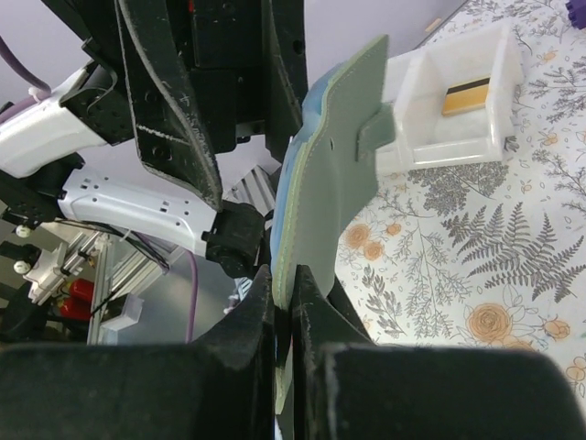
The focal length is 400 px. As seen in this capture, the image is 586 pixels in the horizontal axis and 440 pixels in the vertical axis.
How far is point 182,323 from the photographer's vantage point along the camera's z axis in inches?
28.28

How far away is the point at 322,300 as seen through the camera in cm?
10.5

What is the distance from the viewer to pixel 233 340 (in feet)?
0.257

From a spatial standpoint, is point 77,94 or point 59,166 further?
point 59,166

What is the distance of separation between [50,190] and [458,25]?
0.675 metres

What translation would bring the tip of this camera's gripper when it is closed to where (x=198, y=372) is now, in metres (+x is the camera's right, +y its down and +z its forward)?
(-0.005, -0.007, -0.117)

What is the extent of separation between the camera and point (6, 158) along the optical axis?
16.85 inches

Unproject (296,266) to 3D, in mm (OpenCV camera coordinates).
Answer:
(1, 15, 127)

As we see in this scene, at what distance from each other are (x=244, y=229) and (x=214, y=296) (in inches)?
8.99

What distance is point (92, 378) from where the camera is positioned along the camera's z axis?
32 mm

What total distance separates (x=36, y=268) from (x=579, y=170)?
144.1cm

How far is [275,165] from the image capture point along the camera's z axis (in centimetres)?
84.9

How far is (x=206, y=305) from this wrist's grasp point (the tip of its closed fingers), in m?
0.585

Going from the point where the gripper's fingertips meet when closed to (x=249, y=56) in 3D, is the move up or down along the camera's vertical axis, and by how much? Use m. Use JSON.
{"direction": "up", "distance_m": 0.114}

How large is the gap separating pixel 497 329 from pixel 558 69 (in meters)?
0.343

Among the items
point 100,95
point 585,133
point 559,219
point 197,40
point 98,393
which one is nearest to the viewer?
point 98,393

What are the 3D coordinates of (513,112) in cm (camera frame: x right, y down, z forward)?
(27.9, -13.6, 50.3)

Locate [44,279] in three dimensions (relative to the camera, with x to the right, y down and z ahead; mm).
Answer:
(-808, 192, 1262)

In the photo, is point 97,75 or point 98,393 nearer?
point 98,393

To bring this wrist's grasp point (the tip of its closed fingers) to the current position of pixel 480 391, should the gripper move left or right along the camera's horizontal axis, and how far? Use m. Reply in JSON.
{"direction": "right", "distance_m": 0.018}

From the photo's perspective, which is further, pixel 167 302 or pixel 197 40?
pixel 167 302

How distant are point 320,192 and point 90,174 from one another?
0.458 meters

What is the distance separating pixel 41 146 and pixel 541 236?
1.706 feet

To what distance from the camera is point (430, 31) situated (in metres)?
0.752

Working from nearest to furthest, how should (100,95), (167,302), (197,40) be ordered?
(197,40) → (100,95) → (167,302)

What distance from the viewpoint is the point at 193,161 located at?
193 mm

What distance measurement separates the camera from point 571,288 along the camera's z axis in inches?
14.10
